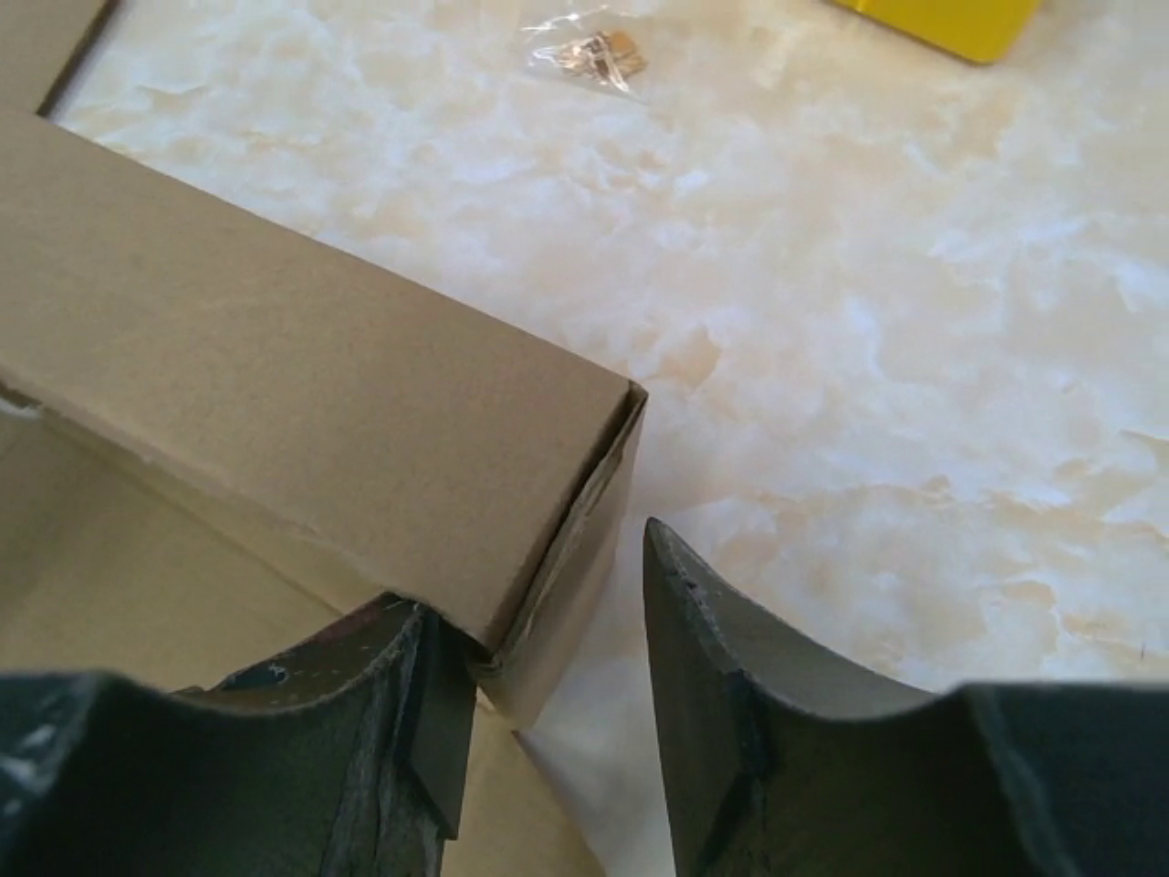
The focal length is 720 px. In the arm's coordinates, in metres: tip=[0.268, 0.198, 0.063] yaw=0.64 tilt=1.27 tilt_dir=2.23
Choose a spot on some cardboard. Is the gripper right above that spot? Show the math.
Cardboard: at (375, 433)
Where the gripper would land: (566, 541)
Error right in the picture ~ -0.028 m
Error up in the picture ~ 0.006 m
Picture right, in the arm's axes = (cos(yaw), sin(yaw)) = (cos(0.64), sin(0.64)) = (0.802, 0.597)
Picture up, in the arm's axes = (-sin(yaw), cos(yaw)) = (-0.597, 0.802)
Move = error right * picture right + error up * picture up = -0.028 * (0.802, 0.597) + 0.006 * (-0.597, 0.802) = (-0.026, -0.012) m
Target = tip + move = (0.268, 0.198) + (-0.026, -0.012) = (0.242, 0.186) m
Distance to move = sqrt((-0.026)**2 + (-0.012)**2) = 0.029 m
Lined up (within 0.02 m)? 0.029 >= 0.02, so no
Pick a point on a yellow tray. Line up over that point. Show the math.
Yellow tray: at (972, 28)
Where the gripper would land: (566, 541)
Error right in the picture ~ 0.131 m
Error up in the picture ~ 0.179 m
Picture right, in the arm's axes = (cos(yaw), sin(yaw)) = (cos(0.64), sin(0.64)) = (0.802, 0.597)
Picture up, in the arm's axes = (-sin(yaw), cos(yaw)) = (-0.597, 0.802)
Move = error right * picture right + error up * picture up = 0.131 * (0.802, 0.597) + 0.179 * (-0.597, 0.802) = (-0.002, 0.222) m
Target = tip + move = (0.268, 0.198) + (-0.002, 0.222) = (0.266, 0.420) m
Distance to move = sqrt((-0.002)**2 + 0.222**2) = 0.222 m
Lined up before moving (within 0.02 m)? 0.222 >= 0.02, so no
